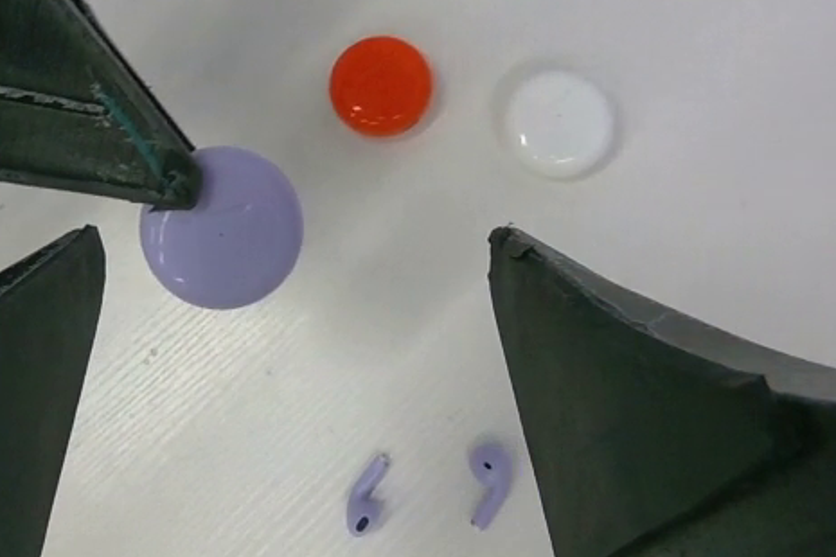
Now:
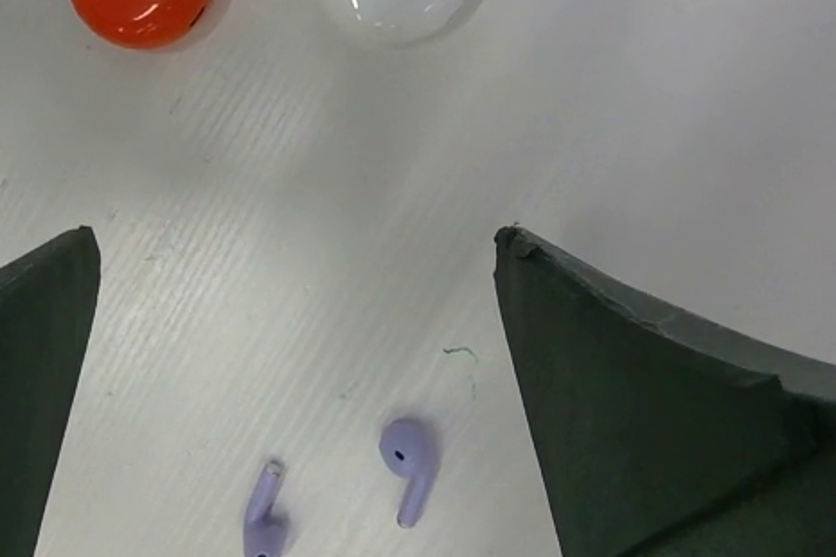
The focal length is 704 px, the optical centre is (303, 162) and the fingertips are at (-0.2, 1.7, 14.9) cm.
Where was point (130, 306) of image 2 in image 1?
[303, 311]
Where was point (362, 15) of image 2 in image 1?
[526, 150]
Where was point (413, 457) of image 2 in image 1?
[498, 470]
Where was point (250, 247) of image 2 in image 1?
[404, 288]
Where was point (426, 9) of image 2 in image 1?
[570, 160]
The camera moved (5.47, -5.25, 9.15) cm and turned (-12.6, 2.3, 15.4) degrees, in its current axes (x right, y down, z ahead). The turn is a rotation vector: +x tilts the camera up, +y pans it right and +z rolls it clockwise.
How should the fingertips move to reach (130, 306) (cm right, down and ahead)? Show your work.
In image 1: (303, 311)
Lens distortion: small
With the camera's turn undone = (303, 311) rotated by (12.6, -2.3, -15.4) degrees = (294, 154)
Shift in x = 294 - 130 = 164 px
Pixels from centre = 294 - 303 = -9 px
Depth = (focal length × move right - pixels from centre × move ahead) / shift = (704 × 5.47 - (-9) × 9.15) / 164 = (3850.88 - (-82.35)) / 164 = 3933.23 / 164 = 24.0 cm
Right of the camera = (x - centre x) × depth / focal length = (130 - 303) × 24.0 / 704 = -5.9 cm
Down from the camera = (y - centre y) × depth / focal length = (306 - 162) × 24.0 / 704 = 4.9 cm
From the fingertips = (right, down, depth) - fingertips = (-5.9, 4.9, 24.0) - (-0.2, 1.7, 14.9) = (-5.7, 3.2, 9.1) cm
Would the fingertips close on that exact spot? no
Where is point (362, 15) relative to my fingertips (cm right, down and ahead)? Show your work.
In image 1: (526, 150)
Lens distortion: small
With the camera's turn undone = (526, 150) rotated by (12.6, -2.3, -15.4) degrees = (471, -63)
Shift in x = 471 - 362 = 109 px
Pixels from centre = 471 - 303 = 168 px
Depth = (focal length × move right - pixels from centre × move ahead) / shift = (704 × 5.47 - 168 × 9.15) / 109 = (3850.88 - 1537.2) / 109 = 2313.68 / 109 = 21.2 cm
Right of the camera = (x - centre x) × depth / focal length = (362 - 303) × 21.2 / 704 = 1.8 cm
Down from the camera = (y - centre y) × depth / focal length = (15 - 162) × 21.2 / 704 = -4.4 cm
From the fingertips = (right, down, depth) - fingertips = (1.8, -4.4, 21.2) - (-0.2, 1.7, 14.9) = (2.0, -6.1, 6.3) cm
Would the fingertips close on that exact spot? no
